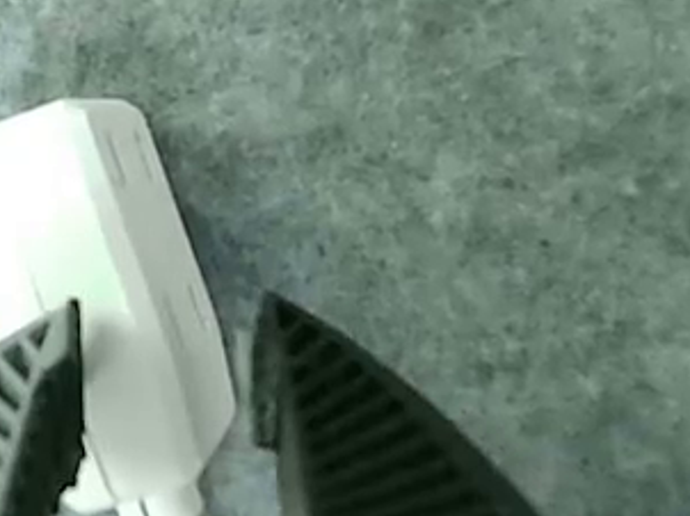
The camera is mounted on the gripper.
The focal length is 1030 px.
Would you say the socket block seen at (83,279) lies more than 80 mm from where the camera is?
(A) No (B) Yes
B
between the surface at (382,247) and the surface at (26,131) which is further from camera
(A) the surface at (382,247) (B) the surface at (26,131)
A
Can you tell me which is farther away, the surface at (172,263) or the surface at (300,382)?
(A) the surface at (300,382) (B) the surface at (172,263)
B
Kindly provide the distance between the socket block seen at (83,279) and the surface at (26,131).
20 mm
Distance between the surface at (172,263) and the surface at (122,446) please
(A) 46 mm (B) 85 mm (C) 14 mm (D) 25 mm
D
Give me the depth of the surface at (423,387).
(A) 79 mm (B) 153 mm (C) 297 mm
B
